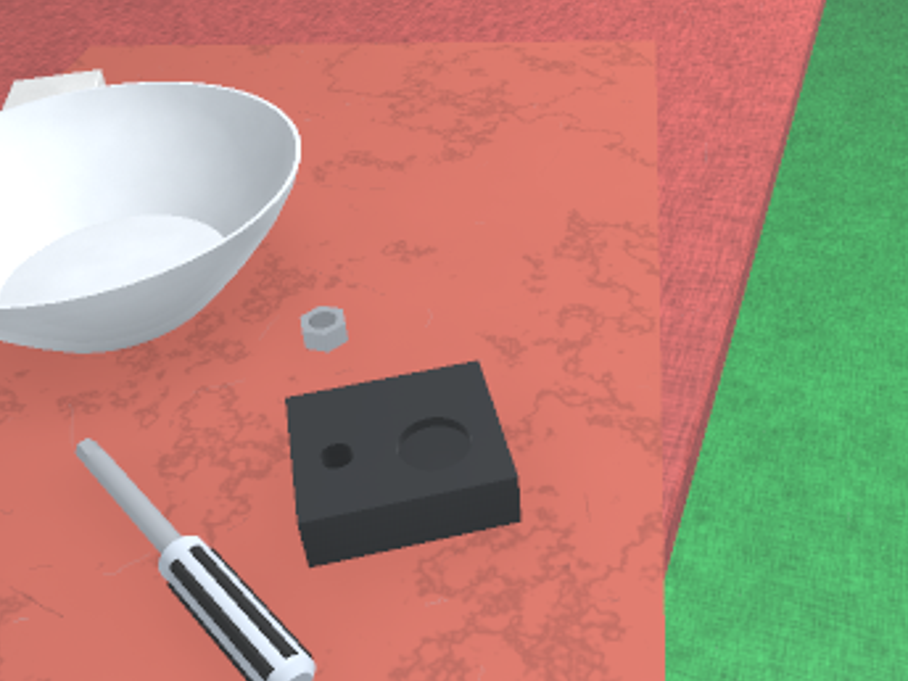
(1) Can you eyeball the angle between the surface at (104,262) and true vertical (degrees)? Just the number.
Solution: 90
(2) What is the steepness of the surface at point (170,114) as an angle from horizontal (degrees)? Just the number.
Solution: 57
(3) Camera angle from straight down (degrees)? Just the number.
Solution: 51
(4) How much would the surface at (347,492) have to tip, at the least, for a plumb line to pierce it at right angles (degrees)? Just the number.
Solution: 0
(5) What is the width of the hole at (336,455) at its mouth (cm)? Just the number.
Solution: 1.3
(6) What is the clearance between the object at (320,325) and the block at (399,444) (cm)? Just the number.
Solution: 5.2
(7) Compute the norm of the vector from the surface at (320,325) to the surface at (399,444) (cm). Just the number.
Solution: 10.8
